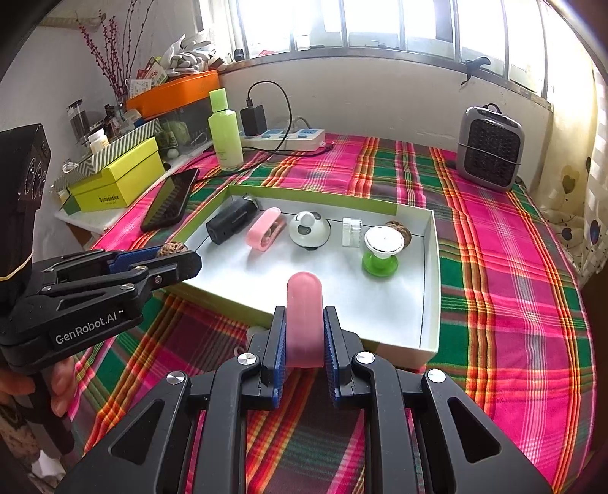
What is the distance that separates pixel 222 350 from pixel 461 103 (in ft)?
2.158

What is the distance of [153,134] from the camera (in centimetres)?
42.3

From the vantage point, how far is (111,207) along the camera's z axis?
38.2 cm

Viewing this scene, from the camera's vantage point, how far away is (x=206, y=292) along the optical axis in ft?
0.524

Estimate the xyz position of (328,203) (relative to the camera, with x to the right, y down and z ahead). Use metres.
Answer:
(0.028, -0.055, 0.244)

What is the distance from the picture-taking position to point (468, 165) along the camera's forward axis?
291 millimetres

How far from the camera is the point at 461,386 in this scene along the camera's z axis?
12.0cm

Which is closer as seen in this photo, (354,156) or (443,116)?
(354,156)

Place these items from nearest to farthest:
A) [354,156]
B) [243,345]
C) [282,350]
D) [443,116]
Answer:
[282,350] → [243,345] → [354,156] → [443,116]

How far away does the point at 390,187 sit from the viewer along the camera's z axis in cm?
29.8

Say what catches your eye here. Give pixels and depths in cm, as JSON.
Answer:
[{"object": "pink clip", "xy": [304, 315], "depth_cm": 10.6}, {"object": "box", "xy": [431, 274], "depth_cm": 17.0}]

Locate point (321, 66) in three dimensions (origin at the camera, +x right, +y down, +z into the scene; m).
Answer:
(0.048, -0.469, 0.442)

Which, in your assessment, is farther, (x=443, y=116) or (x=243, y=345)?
(x=443, y=116)

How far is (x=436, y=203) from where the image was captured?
26.5 centimetres

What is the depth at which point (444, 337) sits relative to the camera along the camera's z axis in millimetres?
151

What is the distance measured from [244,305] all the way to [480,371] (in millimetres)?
185

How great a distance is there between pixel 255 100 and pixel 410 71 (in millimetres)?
425

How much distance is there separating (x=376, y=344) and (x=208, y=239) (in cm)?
21.4
